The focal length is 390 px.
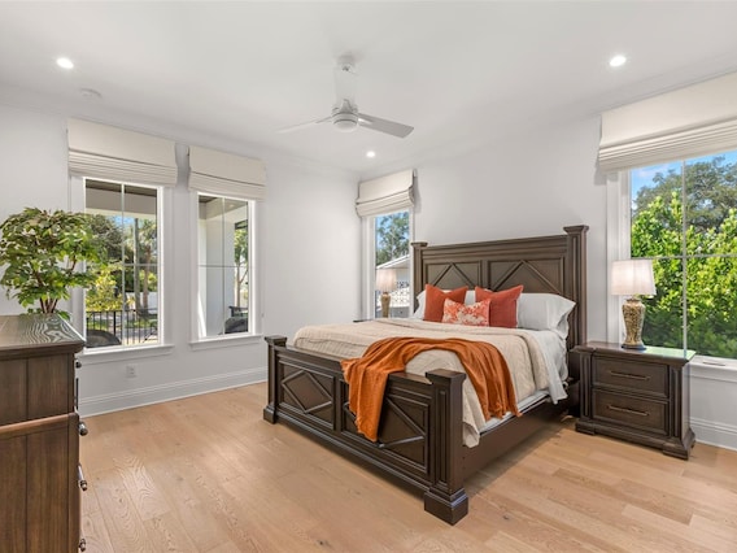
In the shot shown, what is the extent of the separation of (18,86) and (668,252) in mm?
5618

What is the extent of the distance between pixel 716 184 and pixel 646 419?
75.2 inches

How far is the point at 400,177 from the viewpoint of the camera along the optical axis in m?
5.18

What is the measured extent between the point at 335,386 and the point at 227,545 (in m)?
1.17

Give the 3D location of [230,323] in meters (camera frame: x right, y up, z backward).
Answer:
(-1.67, -0.57, -4.56)

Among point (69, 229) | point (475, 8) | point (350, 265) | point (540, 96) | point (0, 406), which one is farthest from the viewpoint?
point (350, 265)

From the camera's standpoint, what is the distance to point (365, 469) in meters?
2.52

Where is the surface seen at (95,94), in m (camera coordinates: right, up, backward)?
(-2.38, 1.59, -3.25)

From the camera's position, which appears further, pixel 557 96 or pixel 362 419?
pixel 557 96

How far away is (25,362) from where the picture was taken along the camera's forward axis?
3.39ft

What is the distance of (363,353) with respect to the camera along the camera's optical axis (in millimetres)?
2687

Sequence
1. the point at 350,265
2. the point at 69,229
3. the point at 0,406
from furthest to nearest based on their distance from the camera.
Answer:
the point at 350,265
the point at 69,229
the point at 0,406

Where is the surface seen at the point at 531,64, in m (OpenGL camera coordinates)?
(1.23, 1.61, -2.99)

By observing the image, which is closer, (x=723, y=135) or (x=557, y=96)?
(x=723, y=135)

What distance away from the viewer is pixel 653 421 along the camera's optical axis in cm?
288

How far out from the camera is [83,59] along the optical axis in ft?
9.04

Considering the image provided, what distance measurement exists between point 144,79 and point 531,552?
406 centimetres

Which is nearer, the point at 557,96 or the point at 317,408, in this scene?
the point at 317,408

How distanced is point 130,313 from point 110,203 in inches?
44.1

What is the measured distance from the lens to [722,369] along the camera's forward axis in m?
3.02

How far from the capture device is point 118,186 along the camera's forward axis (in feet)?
12.3

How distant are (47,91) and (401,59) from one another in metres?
3.02

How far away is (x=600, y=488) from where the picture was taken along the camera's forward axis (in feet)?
7.66
